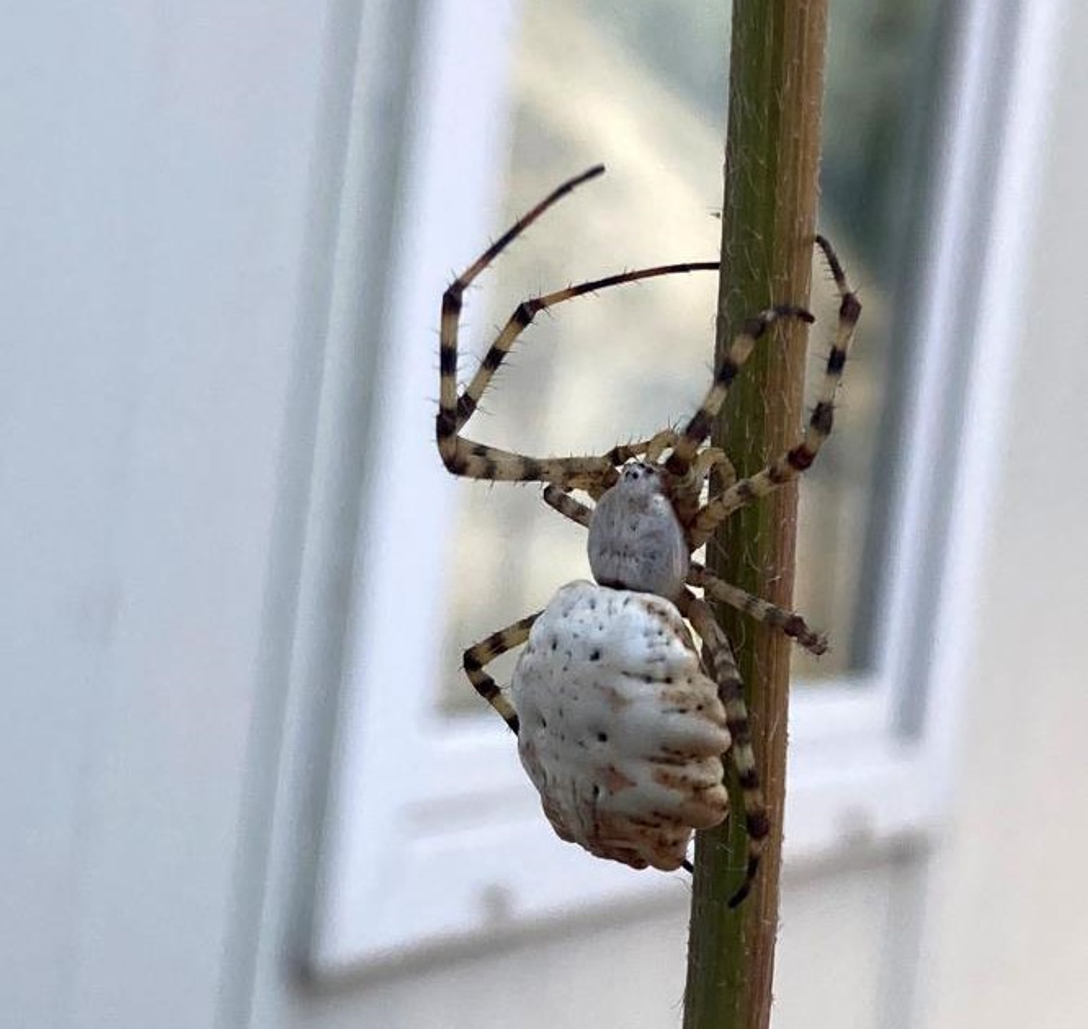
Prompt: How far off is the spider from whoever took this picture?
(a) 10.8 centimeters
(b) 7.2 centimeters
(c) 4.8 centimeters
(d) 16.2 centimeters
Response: (a)

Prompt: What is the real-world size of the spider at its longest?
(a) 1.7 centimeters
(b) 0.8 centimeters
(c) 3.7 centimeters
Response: (c)

